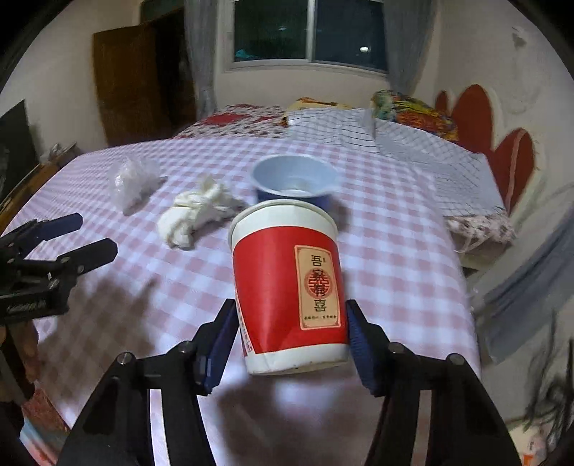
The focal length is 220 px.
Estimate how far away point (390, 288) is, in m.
0.164
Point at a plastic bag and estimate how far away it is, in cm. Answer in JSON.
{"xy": [134, 178], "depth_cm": 22.9}
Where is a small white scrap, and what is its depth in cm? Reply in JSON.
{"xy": [194, 209], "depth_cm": 18.9}
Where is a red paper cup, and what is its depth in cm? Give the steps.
Pixel: (282, 241)
Edge pixels: (236, 292), (341, 279)
Span in pixels = sqrt((341 - 236)^2 + (292 - 279)^2) = 106 px
Real span ≈ 5.1 cm
Depth = focal length * real span / span in pixels = 220 * 5.1 / 106 = 10.6 cm
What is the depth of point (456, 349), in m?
0.120
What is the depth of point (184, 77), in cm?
209.6
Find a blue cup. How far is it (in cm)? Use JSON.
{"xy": [305, 178], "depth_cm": 22.6}
